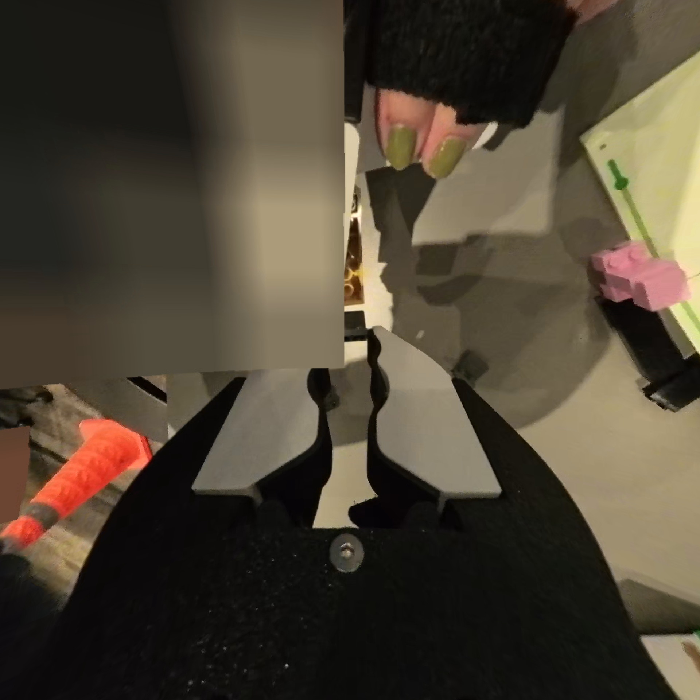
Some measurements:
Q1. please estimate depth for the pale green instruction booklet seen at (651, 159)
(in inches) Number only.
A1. 5.1

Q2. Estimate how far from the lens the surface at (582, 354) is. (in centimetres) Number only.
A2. 16.9

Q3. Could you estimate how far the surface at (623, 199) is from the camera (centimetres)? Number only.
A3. 13.8

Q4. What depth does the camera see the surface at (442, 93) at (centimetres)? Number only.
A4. 7.1

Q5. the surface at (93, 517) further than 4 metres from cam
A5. No.

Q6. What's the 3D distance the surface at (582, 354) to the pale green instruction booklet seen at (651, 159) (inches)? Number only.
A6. 3.8

